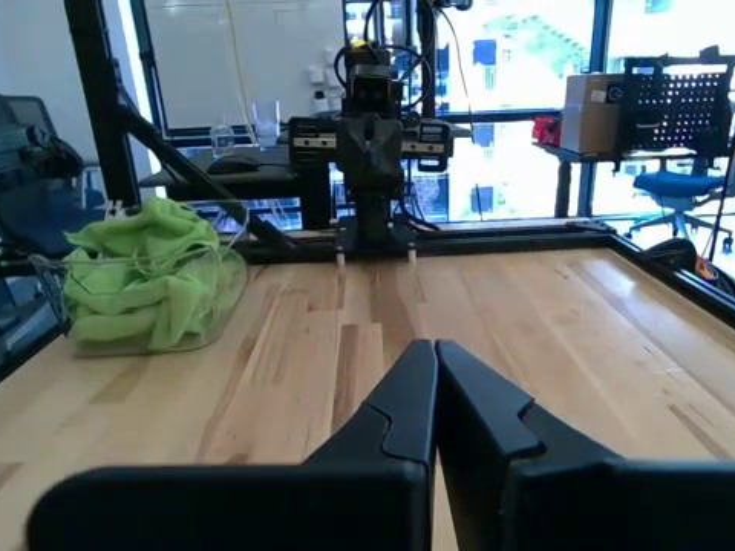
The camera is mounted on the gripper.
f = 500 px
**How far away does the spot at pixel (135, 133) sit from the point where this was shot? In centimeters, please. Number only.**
69.6

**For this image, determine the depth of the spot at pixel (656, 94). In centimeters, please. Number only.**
214.7

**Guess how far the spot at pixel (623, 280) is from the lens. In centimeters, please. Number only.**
62.8

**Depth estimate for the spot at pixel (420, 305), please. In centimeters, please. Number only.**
59.3

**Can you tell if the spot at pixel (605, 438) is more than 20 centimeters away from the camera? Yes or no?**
Yes

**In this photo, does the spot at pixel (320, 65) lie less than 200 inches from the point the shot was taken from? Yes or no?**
Yes

